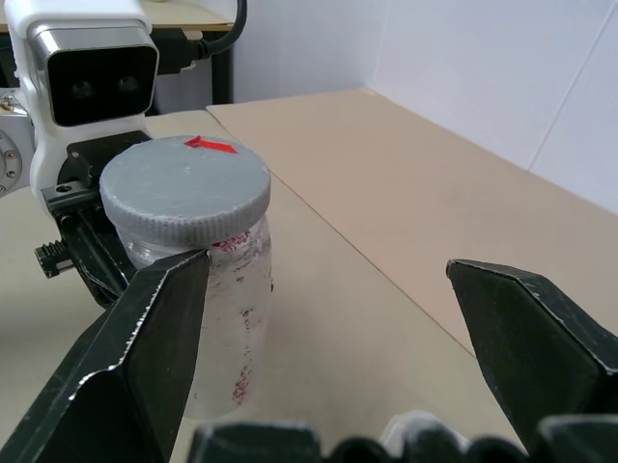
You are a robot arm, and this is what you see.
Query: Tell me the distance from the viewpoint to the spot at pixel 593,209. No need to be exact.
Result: 58 centimetres
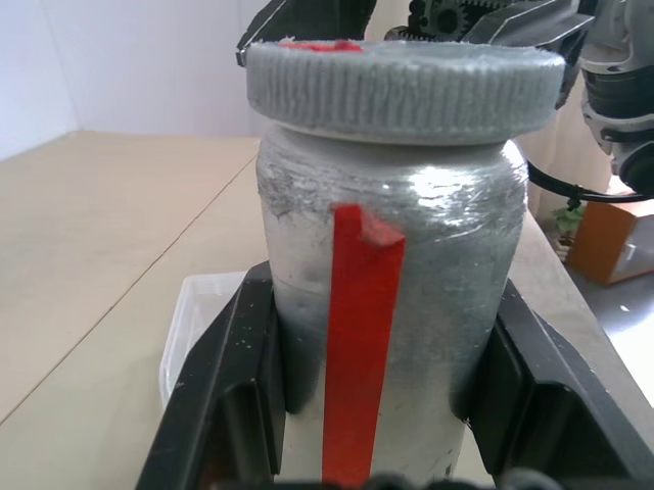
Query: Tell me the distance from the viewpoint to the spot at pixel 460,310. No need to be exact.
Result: 6 centimetres
